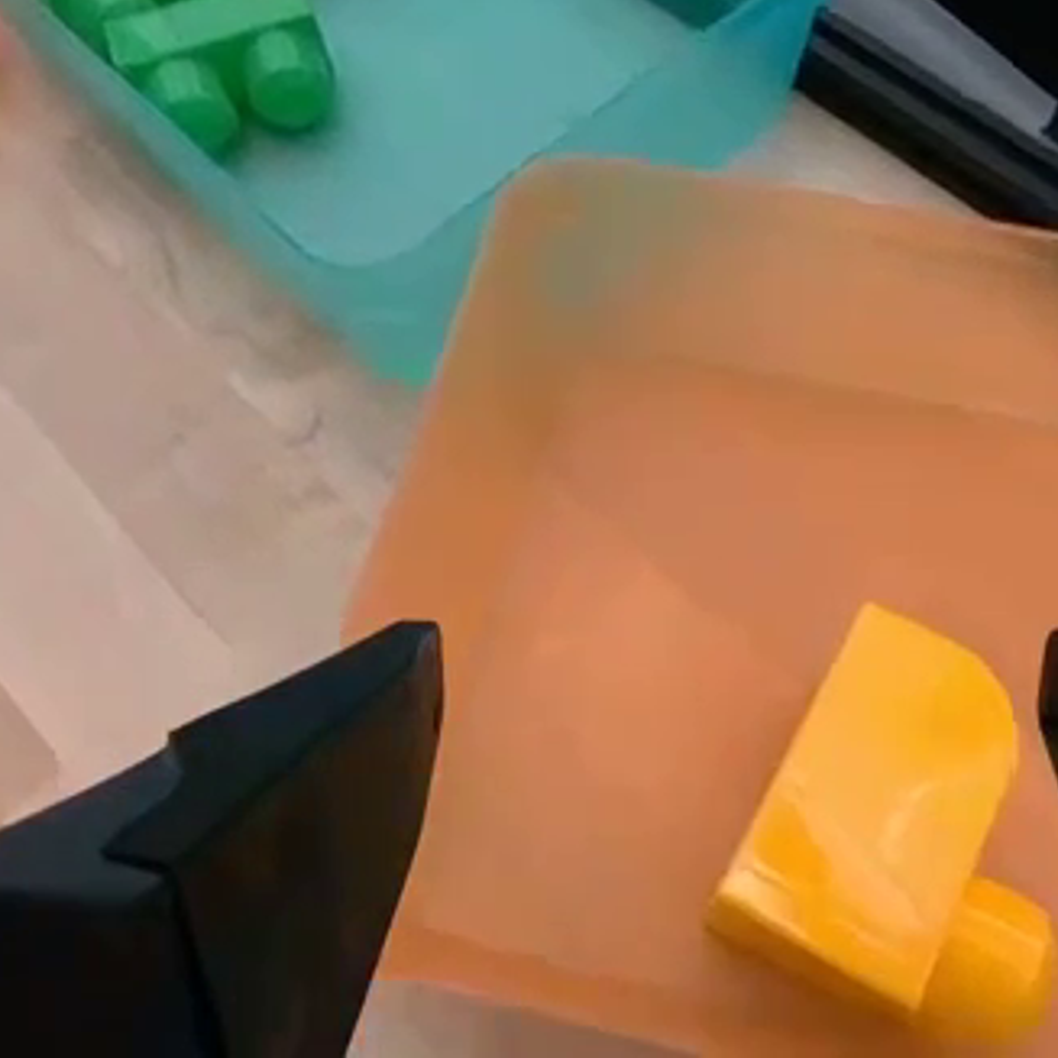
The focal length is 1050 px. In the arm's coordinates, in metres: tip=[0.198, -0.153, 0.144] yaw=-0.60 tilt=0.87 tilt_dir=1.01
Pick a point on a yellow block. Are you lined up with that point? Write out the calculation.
Yellow block: pixel (849, 897)
Where the gripper would land if lowered straight down: (740, 827)
Offset right in the picture ≈ 0.018 m
Offset up in the picture ≈ -0.012 m
Picture right, in the arm's axes = (cos(yaw), sin(yaw)) = (cos(-0.60), sin(-0.60)) = (0.825, -0.565)
Picture up, in the arm's axes = (-sin(yaw), cos(yaw)) = (0.565, 0.825)
Move = offset right × picture right + offset up × picture up = 0.018 × (0.825, -0.565) + (-0.012) × (0.565, 0.825) = (0.008, -0.020) m
Target = tip + move = (0.198, -0.153) + (0.008, -0.020) = (0.206, -0.173) m
Distance to move = √(0.008² + (-0.020)²) = 0.022 m
Lined up (within 0.02 m)? 0.022 ≥ 0.02, so no
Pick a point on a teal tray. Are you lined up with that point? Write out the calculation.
Teal tray: pixel (561, 24)
Where the gripper would land if lowered straight down: (740, 827)
Offset right in the picture ≈ -0.052 m
Offset up in the picture ≈ 0.285 m
Picture right, in the arm's axes = (cos(yaw), sin(yaw)) = (cos(-0.60), sin(-0.60)) = (0.825, -0.565)
Picture up, in the arm's axes = (-sin(yaw), cos(yaw)) = (0.565, 0.825)
Move = offset right × picture right + offset up × picture up = -0.052 × (0.825, -0.565) + 0.285 × (0.565, 0.825) = (0.118, 0.265) m
Target = tip + move = (0.198, -0.153) + (0.118, 0.265) = (0.316, 0.112) m
Distance to move = √(0.118² + 0.265²) = 0.290 m
Lined up (within 0.02 m)? 0.290 ≥ 0.02, so no
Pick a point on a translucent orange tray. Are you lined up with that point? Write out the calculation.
Translucent orange tray: pixel (813, 406)
Where the gripper would land if lowered straight down: (740, 827)
Offset right in the picture ≈ 0.027 m
Offset up in the picture ≈ 0.129 m
Picture right, in the arm's axes = (cos(yaw), sin(yaw)) = (cos(-0.60), sin(-0.60)) = (0.825, -0.565)
Picture up, in the arm's axes = (-sin(yaw), cos(yaw)) = (0.565, 0.825)
Move = offset right × picture right + offset up × picture up = 0.027 × (0.825, -0.565) + 0.129 × (0.565, 0.825) = (0.095, 0.091) m
Target = tip + move = (0.198, -0.153) + (0.095, 0.091) = (0.293, -0.062) m
Distance to move = √(0.095² + 0.091²) = 0.132 m
Lined up (within 0.02 m)? 0.132 ≥ 0.02, so no
